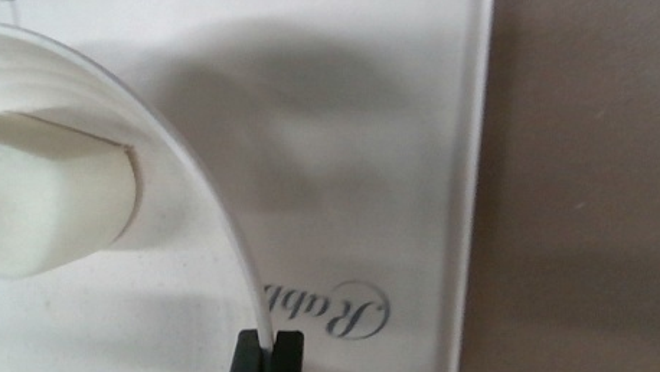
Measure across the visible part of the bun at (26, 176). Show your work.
Real size ≈ 4.9 cm
Edge pixels: (26, 116), (26, 276)
Apparent size = 276 − 116 = 160 px
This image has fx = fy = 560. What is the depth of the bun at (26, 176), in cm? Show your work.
Depth = focal length × real size ÷ apparent size = 560 × 4.9 ÷ 160 = 17.1 cm
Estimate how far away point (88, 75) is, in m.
0.156
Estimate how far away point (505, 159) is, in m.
0.198
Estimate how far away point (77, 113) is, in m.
0.177
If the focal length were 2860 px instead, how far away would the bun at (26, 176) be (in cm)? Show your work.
Depth = focal length × real size ÷ apparent size = 2860 × 4.9 ÷ 160 = 87.6 cm
